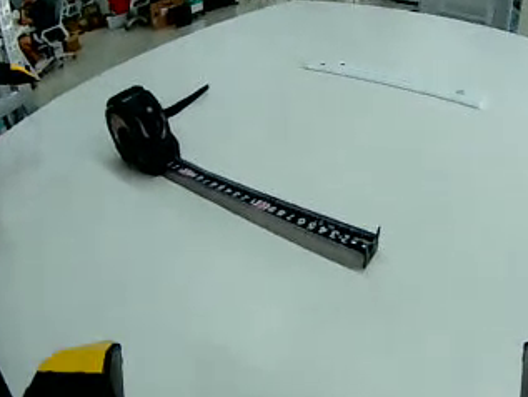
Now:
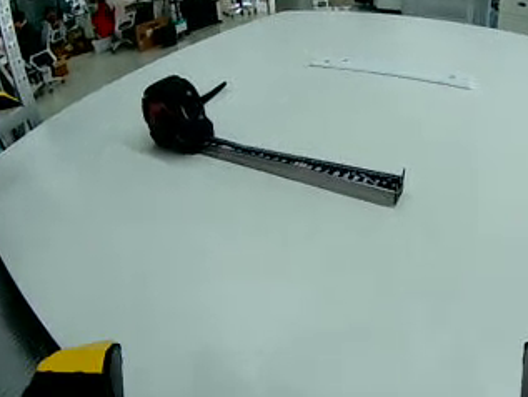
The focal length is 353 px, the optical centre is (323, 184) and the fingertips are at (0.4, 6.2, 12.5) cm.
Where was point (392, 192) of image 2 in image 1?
[361, 255]
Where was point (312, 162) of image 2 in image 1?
[276, 203]
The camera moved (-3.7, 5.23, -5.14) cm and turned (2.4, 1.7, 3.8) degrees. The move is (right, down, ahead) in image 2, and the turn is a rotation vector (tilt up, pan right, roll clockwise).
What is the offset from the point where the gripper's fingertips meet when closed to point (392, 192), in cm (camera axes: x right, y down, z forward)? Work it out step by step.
Match in image 1: (361, 255)
Lens distortion: small
Corrected for the turn = (361, 255) rotated by (-2.4, -1.7, -3.8) degrees = (356, 268)
Shift in y = 268 − 192 = 76 px
Pixels from centre = 268 − 184 = 84 px
Depth = (focal length × move down − pixels from centre × move ahead) ÷ shift = (353 × 5.23 − 84 × (-5.14)) ÷ 76 = (1846.19 − (-431.76)) ÷ 76 = 2277.95 ÷ 76 = 30.0 cm
Right of the camera = (x − centre x) × depth ÷ focal length = (392 − 323) × 30.0 ÷ 353 = 5.9 cm
Down from the camera = (y − centre y) × depth ÷ focal length = (192 − 184) × 30.0 ÷ 353 = 0.7 cm
From the fingertips = (right, down, depth) − fingertips = (5.9, 0.7, 30.0) − (0.4, 6.2, 12.5) = (5.5, -5.5, 17.5) cm
Is that point where the fingertips would close? no
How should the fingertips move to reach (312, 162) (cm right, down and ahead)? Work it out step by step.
Match in image 1: (276, 203)
Lens distortion: small
Corrected for the turn = (276, 203) rotated by (-2.4, -1.7, -3.8) degrees = (267, 221)
Shift in y = 221 − 162 = 59 px
Pixels from centre = 221 − 184 = 37 px
Depth = (focal length × move down − pixels from centre × move ahead) ÷ shift = (353 × 5.23 − 37 × (-5.14)) ÷ 59 = (1846.19 − (-190.18)) ÷ 59 = 2036.37 ÷ 59 = 34.5 cm
Right of the camera = (x − centre x) × depth ÷ focal length = (312 − 323) × 34.5 ÷ 353 = -1.1 cm
Down from the camera = (y − centre y) × depth ÷ focal length = (162 − 184) × 34.5 ÷ 353 = -2.2 cm
From the fingertips = (right, down, depth) − fingertips = (-1.1, -2.2, 34.5) − (0.4, 6.2, 12.5) = (-1.5, -8.4, 22.0) cm
Is that point where the fingertips would close? no
